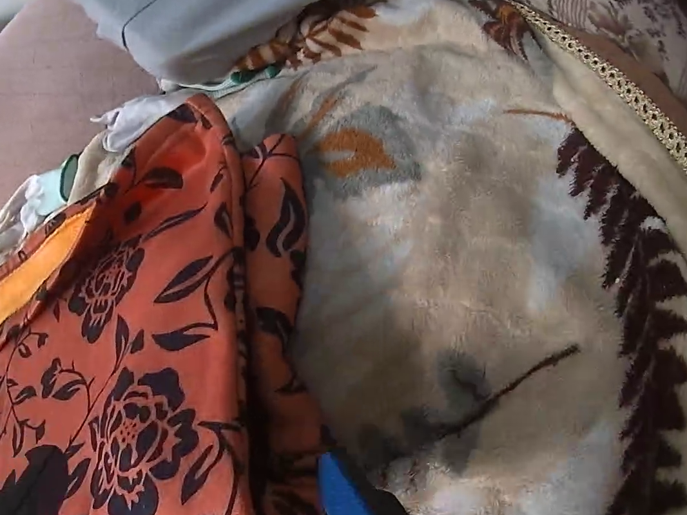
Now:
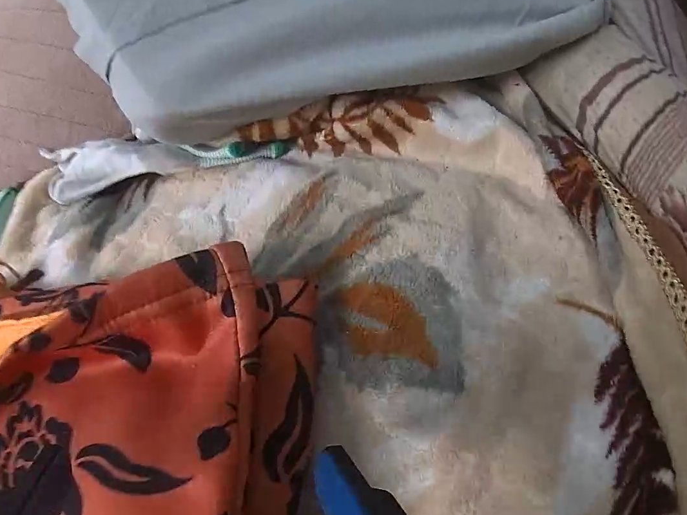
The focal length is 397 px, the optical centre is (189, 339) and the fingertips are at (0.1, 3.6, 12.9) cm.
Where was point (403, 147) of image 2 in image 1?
[364, 44]
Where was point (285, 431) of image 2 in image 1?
[281, 225]
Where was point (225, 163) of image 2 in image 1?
[232, 90]
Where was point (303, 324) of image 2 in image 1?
[285, 159]
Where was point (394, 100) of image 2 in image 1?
[346, 9]
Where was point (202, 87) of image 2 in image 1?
[192, 31]
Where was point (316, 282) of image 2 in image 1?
[298, 139]
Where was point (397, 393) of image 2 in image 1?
[371, 194]
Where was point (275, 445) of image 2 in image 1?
[274, 233]
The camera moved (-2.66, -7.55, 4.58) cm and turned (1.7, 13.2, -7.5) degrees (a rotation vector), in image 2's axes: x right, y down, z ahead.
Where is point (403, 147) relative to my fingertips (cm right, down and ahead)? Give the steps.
In image 1: (364, 44)
Lens distortion: too large to triangulate
Depth ≈ 17.8 cm
Right of the camera ≈ 11.9 cm
Down from the camera ≈ -10.7 cm
Offset = (right, down, depth) − fingertips = (11.9, -10.7, 17.8) − (0.1, 3.6, 12.9) = (11.8, -14.3, 4.9) cm
Would the fingertips close on that exact spot? no
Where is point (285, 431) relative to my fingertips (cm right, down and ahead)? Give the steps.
In image 1: (281, 225)
Lens distortion: small
Without the rotation = (281, 225) rotated by (-1.7, -13.2, 7.5) degrees = (201, 247)
Disparity in y = 247 − 431 = -184 px
Pixels from centre = 247 − 339 = -92 px
Depth = (focal length × move down − pixels from centre × move ahead) ÷ disparity = (397 × (-7.55) − (-92) × 4.58) ÷ (-184) = (-2997.35 − (-421.36)) ÷ (-184) = -2575.99 ÷ (-184) = 14.0 cm
Right of the camera ≈ 3.5 cm
Down from the camera ≈ 3.4 cm
Offset = (right, down, depth) − fingertips = (3.5, 3.4, 14.0) − (0.1, 3.6, 12.9) = (3.4, -0.2, 1.1) cm
Would the fingertips close on that exact spot? maybe
